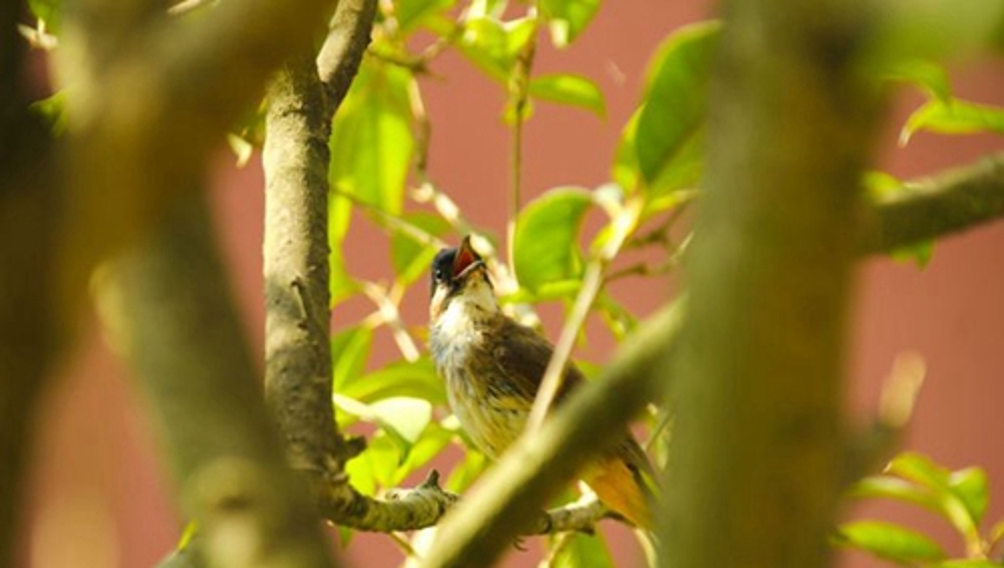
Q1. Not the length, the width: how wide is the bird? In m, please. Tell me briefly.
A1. Looks like 0.07 m.

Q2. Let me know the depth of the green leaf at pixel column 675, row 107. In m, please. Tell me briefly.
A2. Somewhere near 1.16 m.

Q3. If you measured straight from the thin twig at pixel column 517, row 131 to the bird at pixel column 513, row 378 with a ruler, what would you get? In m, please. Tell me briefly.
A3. About 0.32 m apart.

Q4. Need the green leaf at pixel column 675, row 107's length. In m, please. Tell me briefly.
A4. 0.07 m or so.

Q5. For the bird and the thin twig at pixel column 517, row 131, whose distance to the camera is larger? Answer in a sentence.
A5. The bird is more distant.

